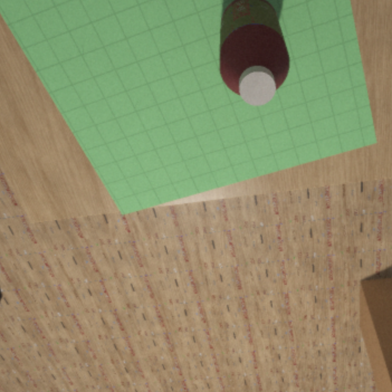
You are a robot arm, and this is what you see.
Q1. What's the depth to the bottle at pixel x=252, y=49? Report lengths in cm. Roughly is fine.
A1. About 41 cm

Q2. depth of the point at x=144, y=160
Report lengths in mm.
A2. About 646 mm

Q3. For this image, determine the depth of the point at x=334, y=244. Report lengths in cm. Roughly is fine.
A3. About 157 cm

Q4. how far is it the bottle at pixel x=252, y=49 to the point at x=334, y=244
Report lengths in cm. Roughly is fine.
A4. About 127 cm

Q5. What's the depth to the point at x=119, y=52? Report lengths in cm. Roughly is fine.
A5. About 56 cm

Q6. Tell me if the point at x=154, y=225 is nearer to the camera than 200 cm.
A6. Yes

